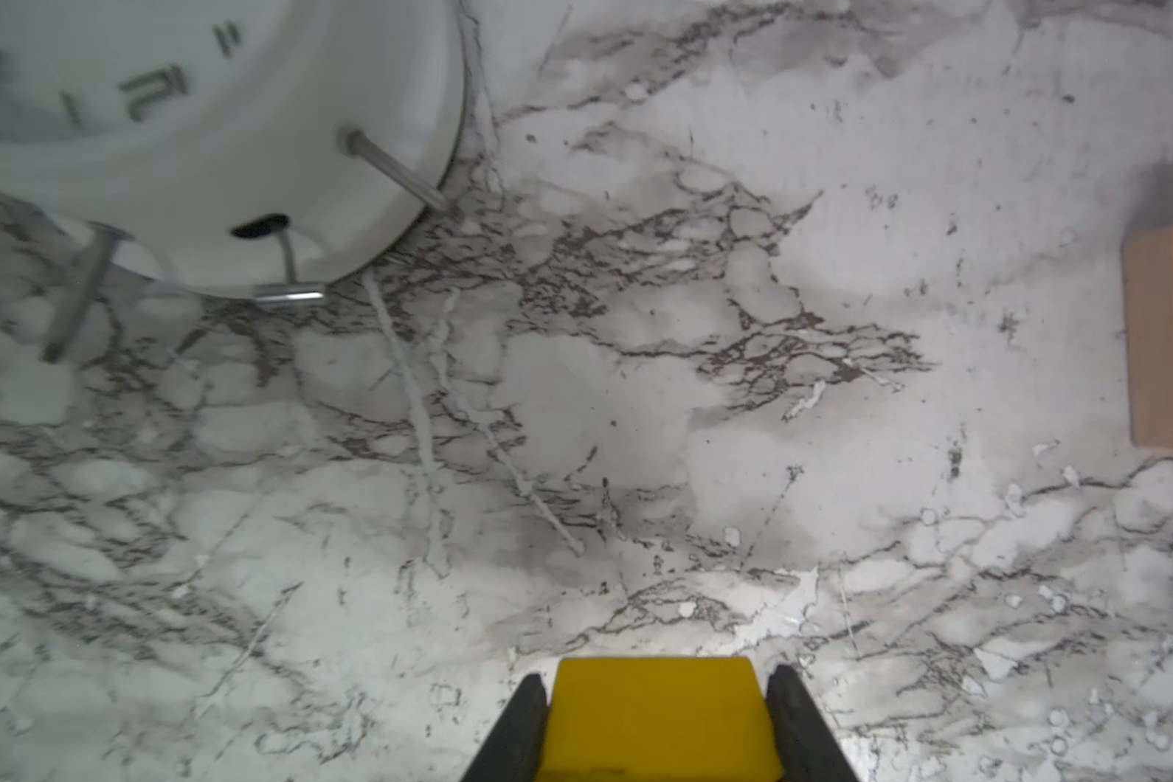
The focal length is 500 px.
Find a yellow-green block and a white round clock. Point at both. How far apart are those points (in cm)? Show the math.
Yellow-green block: pixel (656, 752), depth ≈ 7.8 cm
White round clock: pixel (204, 159), depth ≈ 9.2 cm
Gap across the image ≈ 12.6 cm
Depth gap = 9.2 − 7.8 = 1.4 cm
Total distance = √(gap across the image² + depth gap²) = √(12.6² + 1.4²) = 12.7 cm
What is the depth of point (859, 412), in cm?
14.7
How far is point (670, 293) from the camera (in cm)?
14.5
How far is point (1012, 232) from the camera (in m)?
0.149
